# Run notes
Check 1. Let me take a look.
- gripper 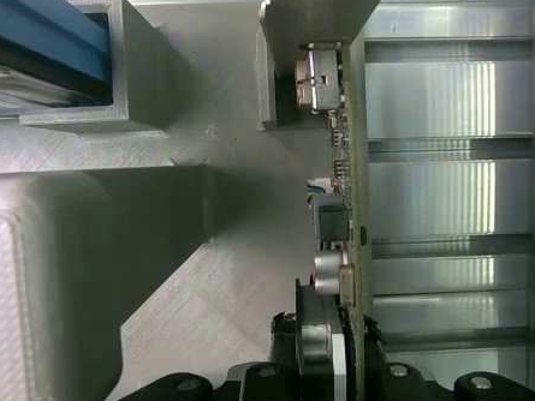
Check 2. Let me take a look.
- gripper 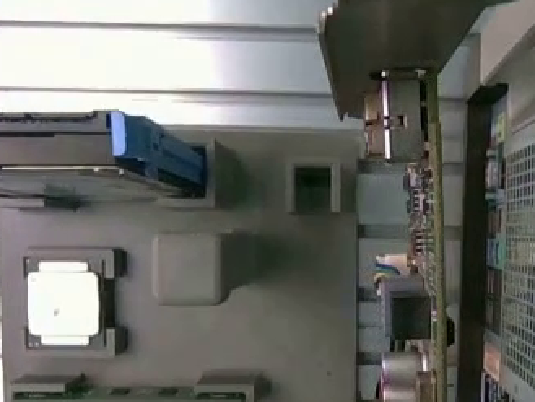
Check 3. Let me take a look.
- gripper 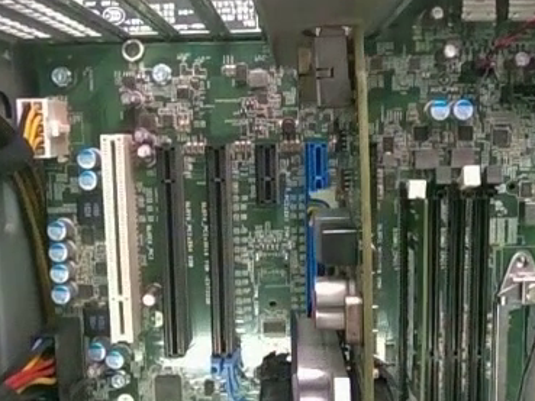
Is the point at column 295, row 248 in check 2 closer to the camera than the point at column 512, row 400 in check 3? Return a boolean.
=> False
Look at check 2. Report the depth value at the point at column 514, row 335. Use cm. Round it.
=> About 30 centimetres.
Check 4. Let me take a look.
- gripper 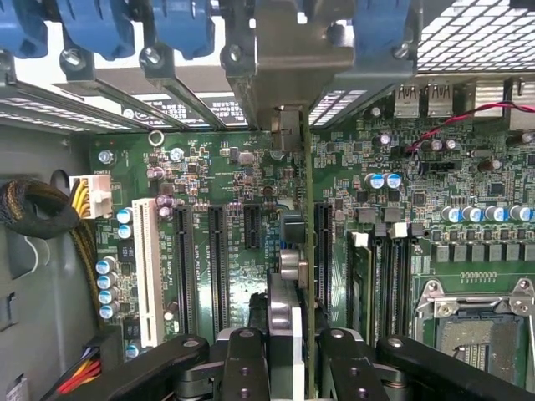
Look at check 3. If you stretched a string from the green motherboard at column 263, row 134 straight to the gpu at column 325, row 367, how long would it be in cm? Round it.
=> About 13 centimetres.
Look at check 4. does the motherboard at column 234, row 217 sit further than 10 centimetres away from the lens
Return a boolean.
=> True
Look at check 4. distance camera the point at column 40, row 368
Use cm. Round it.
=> About 16 centimetres.
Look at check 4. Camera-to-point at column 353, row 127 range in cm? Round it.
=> About 19 centimetres.
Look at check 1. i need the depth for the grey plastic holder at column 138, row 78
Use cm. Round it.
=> About 15 centimetres.
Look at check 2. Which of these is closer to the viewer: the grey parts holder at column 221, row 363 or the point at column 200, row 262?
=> The point at column 200, row 262.
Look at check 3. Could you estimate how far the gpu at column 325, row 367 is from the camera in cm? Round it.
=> About 12 centimetres.
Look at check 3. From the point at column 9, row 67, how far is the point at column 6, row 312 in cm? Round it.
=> About 10 centimetres.
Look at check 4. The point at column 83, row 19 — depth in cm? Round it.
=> About 7 centimetres.
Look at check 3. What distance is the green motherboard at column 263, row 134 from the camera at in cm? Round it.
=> About 24 centimetres.
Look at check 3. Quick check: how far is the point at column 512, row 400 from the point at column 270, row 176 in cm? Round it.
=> About 14 centimetres.
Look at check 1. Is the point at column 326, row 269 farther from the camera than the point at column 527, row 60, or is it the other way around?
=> The point at column 527, row 60.
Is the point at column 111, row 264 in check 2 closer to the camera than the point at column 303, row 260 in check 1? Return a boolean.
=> False
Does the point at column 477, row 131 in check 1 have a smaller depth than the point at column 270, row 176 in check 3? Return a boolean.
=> True
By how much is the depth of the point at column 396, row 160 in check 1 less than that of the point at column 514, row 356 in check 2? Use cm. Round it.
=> 11 centimetres.
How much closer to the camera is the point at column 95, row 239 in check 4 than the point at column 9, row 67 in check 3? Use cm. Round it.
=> 4 centimetres.
